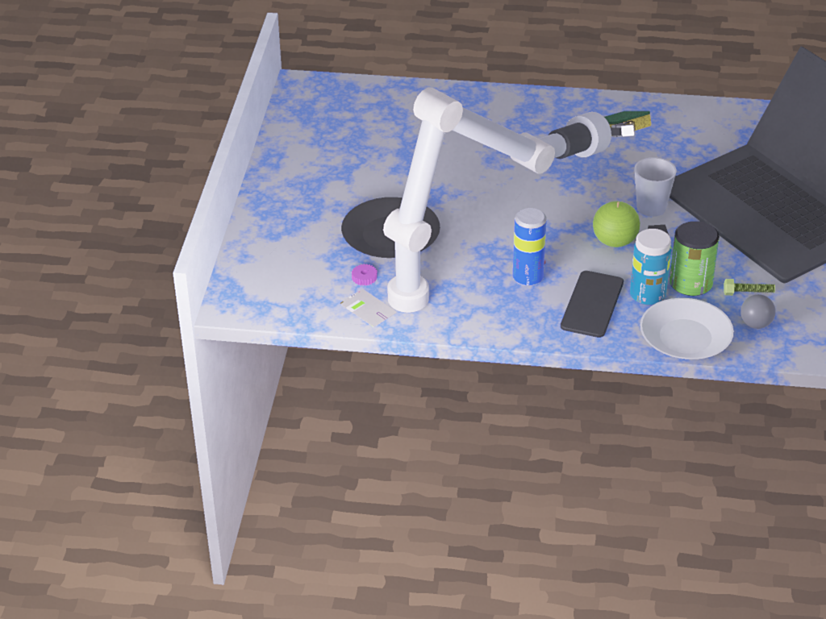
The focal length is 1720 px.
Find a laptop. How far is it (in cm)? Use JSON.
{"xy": [772, 180], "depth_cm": 315.0}
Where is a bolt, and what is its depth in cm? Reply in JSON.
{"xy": [746, 288], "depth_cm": 291.6}
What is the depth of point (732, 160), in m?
3.198
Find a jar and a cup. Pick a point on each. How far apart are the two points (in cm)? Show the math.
Jar: pixel (650, 267), depth ≈ 284.8 cm
Cup: pixel (653, 184), depth ≈ 303.4 cm
Offset in the image plane ≈ 15.3 cm
Depth offset = 303.4 − 284.8 = 18.6 cm
Distance = √(offset in the image plane² + depth offset²) = √(15.3² + 18.6²) = 24.1 cm
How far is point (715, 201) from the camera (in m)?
3.106
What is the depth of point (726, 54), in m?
4.691
